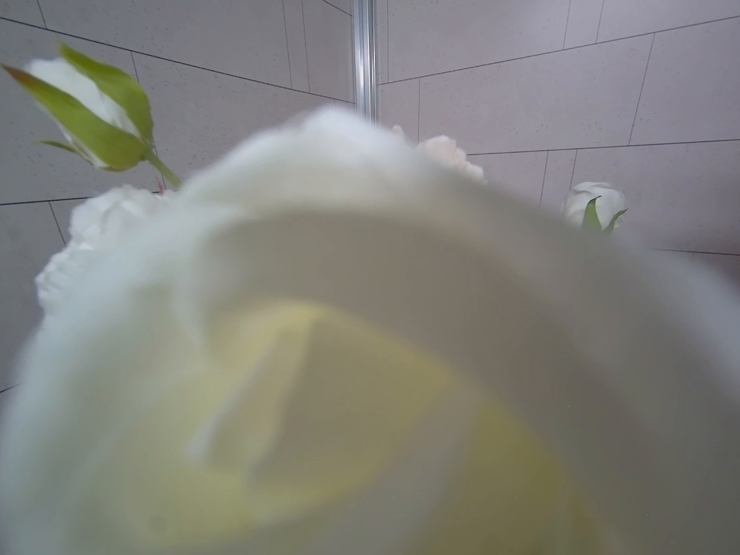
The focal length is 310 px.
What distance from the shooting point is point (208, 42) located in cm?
42.2

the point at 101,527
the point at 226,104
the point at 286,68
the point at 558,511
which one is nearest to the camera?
the point at 101,527

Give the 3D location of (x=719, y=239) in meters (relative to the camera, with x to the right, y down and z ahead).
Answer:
(0.504, -0.051, 0.439)

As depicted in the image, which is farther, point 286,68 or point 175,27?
point 286,68

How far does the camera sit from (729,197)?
424 mm

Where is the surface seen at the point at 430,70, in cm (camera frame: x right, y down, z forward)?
(11.8, -37.7, 60.6)

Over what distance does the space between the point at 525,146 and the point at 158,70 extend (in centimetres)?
55.6

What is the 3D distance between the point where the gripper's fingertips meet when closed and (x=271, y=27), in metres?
0.592

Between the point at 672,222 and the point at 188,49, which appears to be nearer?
the point at 188,49

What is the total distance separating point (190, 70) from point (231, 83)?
0.182 feet

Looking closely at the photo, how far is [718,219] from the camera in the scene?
0.435 meters

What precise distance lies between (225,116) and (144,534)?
49.7cm

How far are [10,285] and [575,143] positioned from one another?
0.746 metres

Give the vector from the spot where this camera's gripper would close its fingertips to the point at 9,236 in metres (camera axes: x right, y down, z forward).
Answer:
(-0.349, -0.089, 0.209)

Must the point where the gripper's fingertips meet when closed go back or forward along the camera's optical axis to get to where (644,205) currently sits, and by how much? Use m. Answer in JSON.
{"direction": "forward", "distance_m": 0.382}

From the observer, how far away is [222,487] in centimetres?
5.3

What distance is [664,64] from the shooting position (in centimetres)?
42.4

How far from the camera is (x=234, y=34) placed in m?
0.448

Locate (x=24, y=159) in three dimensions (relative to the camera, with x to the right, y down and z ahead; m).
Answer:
(-0.335, -0.108, 0.307)

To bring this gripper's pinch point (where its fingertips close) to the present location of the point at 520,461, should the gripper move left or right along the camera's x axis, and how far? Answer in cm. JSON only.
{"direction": "right", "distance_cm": 2.5}

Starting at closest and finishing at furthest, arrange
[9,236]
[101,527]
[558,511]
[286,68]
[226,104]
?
[101,527]
[558,511]
[9,236]
[226,104]
[286,68]

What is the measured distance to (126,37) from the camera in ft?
1.159

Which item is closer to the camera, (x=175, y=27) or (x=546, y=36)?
(x=175, y=27)

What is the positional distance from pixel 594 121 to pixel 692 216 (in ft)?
0.634

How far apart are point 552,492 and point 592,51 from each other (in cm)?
60.7

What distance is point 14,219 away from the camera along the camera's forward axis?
1.003 ft

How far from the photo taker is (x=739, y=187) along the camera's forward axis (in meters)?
0.415
